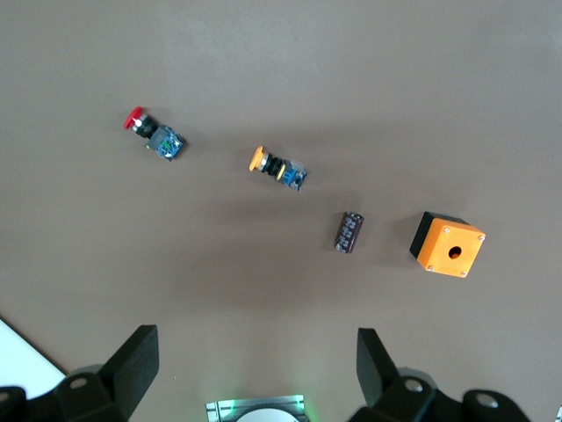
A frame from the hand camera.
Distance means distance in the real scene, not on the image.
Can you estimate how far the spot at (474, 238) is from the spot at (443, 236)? approximately 2.0 inches
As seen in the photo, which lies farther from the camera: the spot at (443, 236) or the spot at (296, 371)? the spot at (296, 371)
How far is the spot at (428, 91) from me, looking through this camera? approximately 19.4 inches
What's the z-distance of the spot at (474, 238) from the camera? approximately 20.4 inches
